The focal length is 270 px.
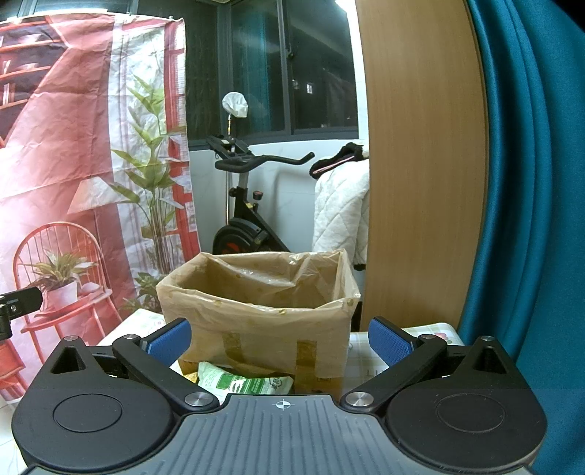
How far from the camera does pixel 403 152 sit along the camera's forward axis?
1.991ft

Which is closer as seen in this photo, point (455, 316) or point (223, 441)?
point (223, 441)

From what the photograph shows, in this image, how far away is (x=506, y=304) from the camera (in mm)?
482

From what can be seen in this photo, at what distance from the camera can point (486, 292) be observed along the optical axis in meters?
0.546

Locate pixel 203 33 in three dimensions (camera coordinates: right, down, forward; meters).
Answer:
(-0.583, -1.626, 1.447)

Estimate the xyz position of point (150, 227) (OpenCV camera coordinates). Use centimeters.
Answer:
(-59.3, -12.6, 111.6)

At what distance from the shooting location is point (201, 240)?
1743 mm

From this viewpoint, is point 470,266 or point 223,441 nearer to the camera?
point 223,441

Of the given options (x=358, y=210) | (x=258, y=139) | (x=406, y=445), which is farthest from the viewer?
(x=258, y=139)

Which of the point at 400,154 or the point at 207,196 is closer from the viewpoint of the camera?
the point at 400,154

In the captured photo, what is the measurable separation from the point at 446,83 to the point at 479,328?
62.9 centimetres

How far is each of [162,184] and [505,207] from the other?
125.8 cm

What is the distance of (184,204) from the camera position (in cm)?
123.8

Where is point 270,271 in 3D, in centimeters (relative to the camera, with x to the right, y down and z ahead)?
(-2.7, 3.4, 56.5)

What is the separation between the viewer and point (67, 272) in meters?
0.824

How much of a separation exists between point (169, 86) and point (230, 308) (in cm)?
115.6

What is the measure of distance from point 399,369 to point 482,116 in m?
0.678

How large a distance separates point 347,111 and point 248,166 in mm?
714

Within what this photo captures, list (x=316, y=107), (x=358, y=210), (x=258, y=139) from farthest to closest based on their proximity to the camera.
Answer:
1. (x=258, y=139)
2. (x=316, y=107)
3. (x=358, y=210)

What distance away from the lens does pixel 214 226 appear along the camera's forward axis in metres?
1.809

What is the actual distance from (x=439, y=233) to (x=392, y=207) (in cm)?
14.4

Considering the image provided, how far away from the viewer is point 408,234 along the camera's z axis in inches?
26.50

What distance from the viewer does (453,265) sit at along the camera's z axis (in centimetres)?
61.9
